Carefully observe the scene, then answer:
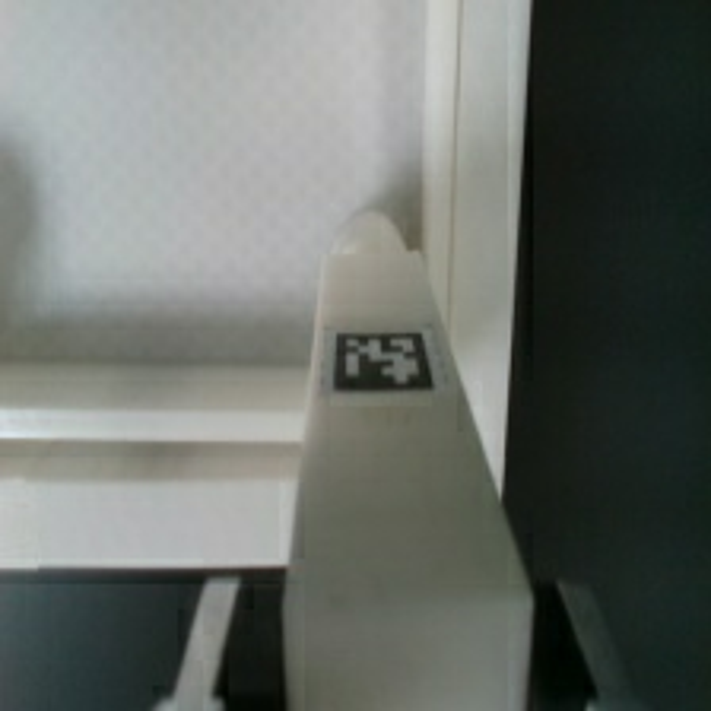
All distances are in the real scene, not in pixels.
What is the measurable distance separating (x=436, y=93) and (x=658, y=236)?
0.318 ft

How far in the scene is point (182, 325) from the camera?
19.5 cm

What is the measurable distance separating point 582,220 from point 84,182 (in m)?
0.185

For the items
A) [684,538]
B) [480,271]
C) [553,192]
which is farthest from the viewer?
[684,538]

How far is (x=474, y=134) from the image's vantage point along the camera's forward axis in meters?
0.157

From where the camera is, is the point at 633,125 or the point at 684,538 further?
the point at 684,538

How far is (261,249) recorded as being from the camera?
189 millimetres

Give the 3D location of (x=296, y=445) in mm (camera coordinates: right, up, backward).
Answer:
(-23, -20, -182)

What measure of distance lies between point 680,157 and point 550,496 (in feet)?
0.288

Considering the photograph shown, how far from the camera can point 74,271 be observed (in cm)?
19.1

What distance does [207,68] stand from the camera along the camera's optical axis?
0.177 meters

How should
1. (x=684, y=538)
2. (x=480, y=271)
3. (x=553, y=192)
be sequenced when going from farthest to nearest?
(x=684, y=538) → (x=553, y=192) → (x=480, y=271)

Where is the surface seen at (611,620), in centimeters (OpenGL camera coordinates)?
(11.1, -6.8, -22.4)

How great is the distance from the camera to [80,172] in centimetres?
18.4

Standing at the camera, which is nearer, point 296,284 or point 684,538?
point 296,284

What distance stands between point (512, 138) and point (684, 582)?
0.149 metres

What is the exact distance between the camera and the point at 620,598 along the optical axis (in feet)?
0.727

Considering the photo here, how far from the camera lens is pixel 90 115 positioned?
18.0cm

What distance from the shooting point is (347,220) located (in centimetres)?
18.7

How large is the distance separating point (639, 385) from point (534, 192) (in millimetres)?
65

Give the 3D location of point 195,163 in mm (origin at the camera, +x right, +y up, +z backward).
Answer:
(-60, 38, -183)

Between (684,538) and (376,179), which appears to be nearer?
(376,179)

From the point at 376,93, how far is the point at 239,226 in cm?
5.8
